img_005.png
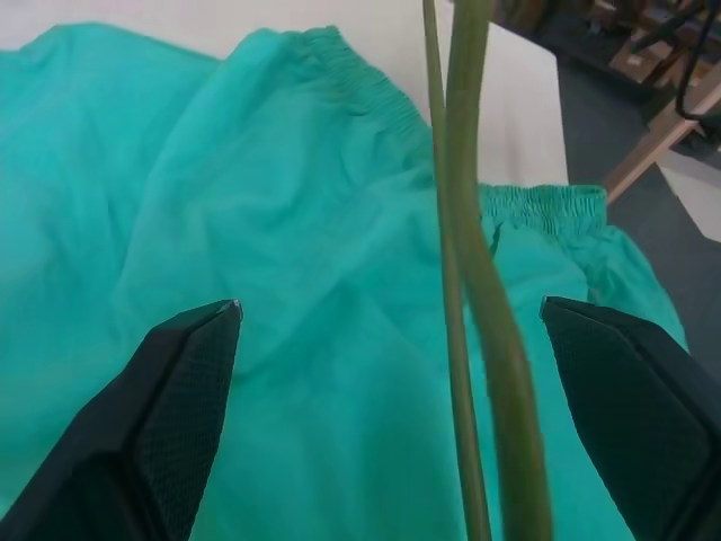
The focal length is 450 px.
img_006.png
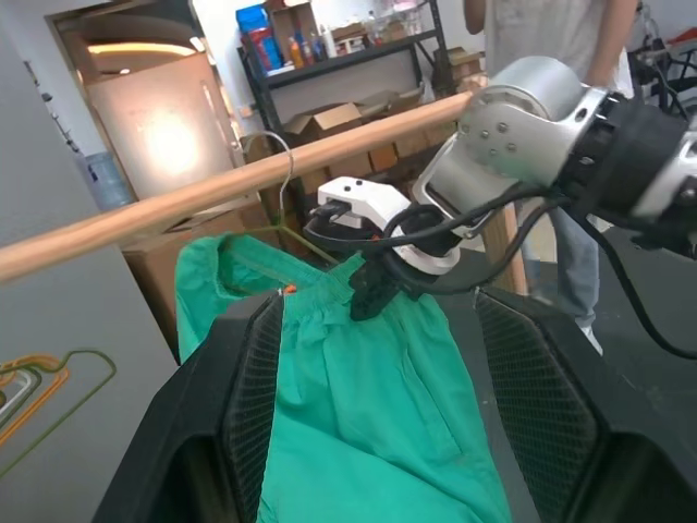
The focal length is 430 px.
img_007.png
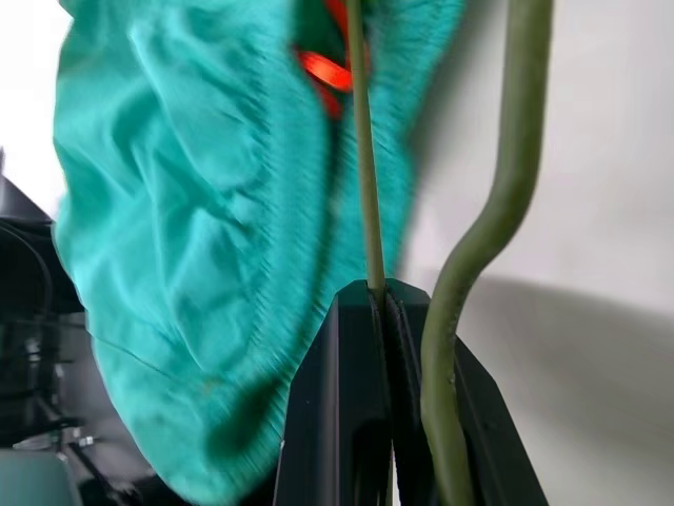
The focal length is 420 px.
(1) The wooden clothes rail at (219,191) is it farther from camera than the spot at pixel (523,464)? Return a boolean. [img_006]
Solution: True
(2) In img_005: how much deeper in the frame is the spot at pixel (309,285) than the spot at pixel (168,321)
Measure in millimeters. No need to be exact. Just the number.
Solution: 86
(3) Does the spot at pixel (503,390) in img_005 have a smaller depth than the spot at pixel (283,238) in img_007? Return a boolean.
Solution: True
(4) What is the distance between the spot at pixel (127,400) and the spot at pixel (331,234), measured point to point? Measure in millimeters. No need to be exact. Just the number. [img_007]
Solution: 117
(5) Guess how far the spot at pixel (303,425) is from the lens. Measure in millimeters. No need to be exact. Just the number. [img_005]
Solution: 142
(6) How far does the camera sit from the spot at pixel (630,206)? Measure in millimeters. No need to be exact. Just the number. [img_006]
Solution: 228
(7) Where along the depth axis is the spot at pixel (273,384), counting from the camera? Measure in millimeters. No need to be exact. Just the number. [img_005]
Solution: 146
